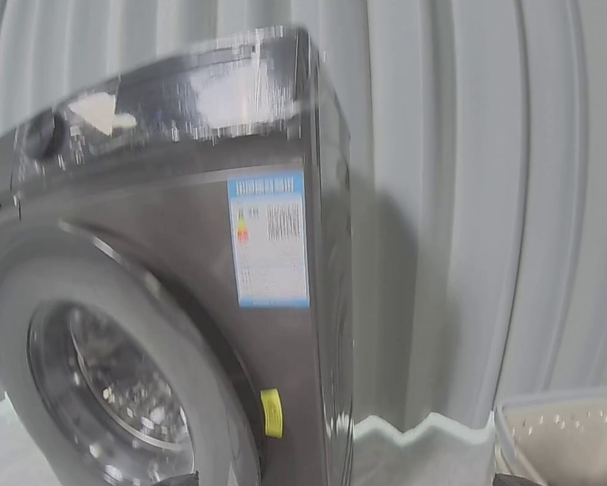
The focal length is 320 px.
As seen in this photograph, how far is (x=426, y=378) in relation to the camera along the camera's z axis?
0.804 m

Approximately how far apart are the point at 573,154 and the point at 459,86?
340 mm

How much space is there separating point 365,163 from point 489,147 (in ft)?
1.028

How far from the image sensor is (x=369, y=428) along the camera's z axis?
870mm

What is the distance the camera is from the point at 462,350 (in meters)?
0.803

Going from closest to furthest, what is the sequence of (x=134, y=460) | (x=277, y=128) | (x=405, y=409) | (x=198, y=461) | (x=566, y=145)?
(x=277, y=128)
(x=198, y=461)
(x=134, y=460)
(x=566, y=145)
(x=405, y=409)

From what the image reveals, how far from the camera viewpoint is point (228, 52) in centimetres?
26.7

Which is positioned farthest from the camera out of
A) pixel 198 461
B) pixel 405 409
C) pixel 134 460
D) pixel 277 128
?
pixel 405 409

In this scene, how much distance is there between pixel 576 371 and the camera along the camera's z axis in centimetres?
71.6

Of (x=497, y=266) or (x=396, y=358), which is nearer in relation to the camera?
(x=497, y=266)

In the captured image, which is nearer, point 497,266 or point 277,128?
point 277,128

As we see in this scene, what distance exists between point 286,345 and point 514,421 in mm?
497

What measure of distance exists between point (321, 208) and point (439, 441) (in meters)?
0.893

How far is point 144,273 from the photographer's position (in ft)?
0.871

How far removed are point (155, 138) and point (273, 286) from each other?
0.172 m

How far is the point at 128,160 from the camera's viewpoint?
292mm

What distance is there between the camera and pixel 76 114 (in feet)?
1.007

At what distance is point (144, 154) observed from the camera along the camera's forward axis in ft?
0.944

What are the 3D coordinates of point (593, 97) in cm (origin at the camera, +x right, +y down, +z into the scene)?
(78.5, -46.7, 66.7)

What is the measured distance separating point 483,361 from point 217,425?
2.558 feet

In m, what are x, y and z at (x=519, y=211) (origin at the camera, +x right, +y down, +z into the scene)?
(0.518, -0.098, 0.680)

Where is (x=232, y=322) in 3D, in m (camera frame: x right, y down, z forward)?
(-0.070, 0.075, 0.299)

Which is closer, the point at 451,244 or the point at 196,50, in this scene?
the point at 196,50
